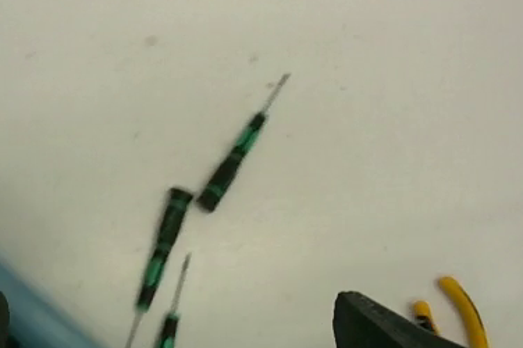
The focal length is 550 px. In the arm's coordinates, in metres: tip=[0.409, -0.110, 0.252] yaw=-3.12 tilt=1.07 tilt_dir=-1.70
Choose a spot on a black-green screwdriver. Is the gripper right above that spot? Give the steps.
Black-green screwdriver: pixel (178, 196)
Spot straight below the gripper: (89, 322)
Offset right in the picture ≈ 0.063 m
Offset up in the picture ≈ 0.093 m
Picture right, in the arm's axes = (cos(yaw), sin(yaw)) = (cos(-3.12), sin(-3.12)) = (-1.000, -0.022)
Picture up, in the arm's axes = (-sin(yaw), cos(yaw)) = (0.022, -1.000)
Move = offset right · picture right + offset up · picture up = 0.063 · (-1.000, -0.022) + 0.093 · (0.022, -1.000) = (-0.061, -0.094) m
Target = tip + move = (0.409, -0.110) + (-0.061, -0.094) = (0.348, -0.204) m
Length of the move = √((-0.061)² + (-0.094)²) = 0.112 m
Lined up (within 0.02 m)? 0.112 ≥ 0.02, so no
